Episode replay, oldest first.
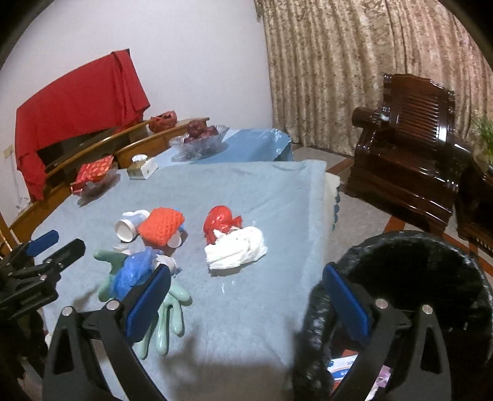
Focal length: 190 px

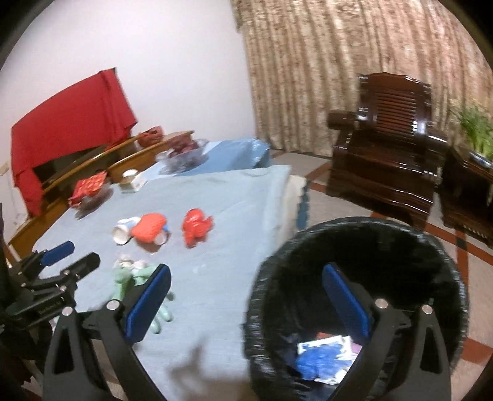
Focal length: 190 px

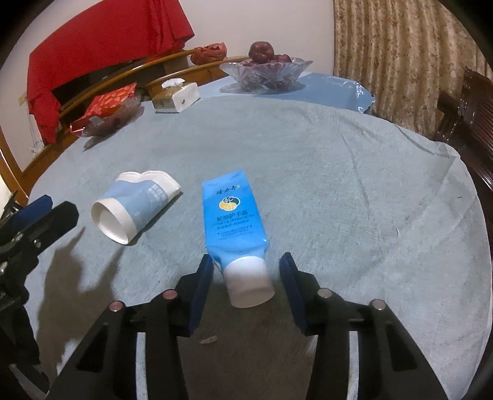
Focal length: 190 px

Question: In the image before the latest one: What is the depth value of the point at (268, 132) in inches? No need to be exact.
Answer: 99in

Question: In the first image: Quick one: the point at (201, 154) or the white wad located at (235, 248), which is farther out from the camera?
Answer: The point at (201, 154)

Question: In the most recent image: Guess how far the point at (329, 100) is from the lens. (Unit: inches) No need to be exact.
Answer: 15in

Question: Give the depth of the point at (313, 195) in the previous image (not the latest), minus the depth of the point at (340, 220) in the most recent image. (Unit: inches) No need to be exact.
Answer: 49in

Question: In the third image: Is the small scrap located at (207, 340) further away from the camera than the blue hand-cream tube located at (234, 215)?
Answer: No

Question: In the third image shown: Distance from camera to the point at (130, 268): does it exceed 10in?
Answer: No

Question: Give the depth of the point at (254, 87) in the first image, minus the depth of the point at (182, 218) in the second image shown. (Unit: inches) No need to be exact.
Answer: 64in

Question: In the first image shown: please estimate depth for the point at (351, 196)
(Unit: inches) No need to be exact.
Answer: 48in

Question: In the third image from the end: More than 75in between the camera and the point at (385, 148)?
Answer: No

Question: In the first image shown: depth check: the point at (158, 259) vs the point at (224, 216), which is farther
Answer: The point at (224, 216)

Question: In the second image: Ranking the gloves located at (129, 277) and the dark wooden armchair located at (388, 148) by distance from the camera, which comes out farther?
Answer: The dark wooden armchair

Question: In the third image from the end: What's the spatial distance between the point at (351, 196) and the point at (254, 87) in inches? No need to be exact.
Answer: 72in

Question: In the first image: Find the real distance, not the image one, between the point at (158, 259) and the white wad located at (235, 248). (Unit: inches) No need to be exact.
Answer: 5in

